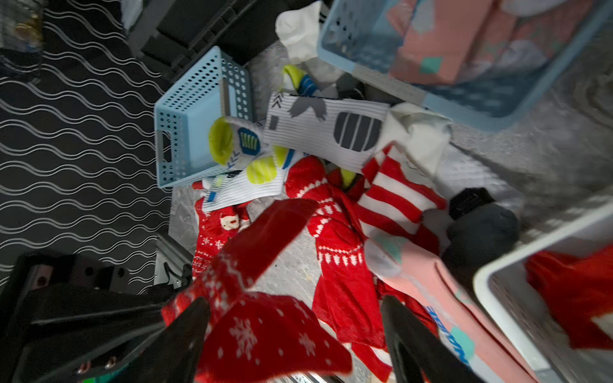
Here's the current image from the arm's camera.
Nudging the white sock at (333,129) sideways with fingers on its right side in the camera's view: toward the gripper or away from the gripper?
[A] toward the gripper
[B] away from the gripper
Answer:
A
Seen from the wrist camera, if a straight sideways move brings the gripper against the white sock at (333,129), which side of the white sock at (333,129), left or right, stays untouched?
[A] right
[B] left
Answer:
A
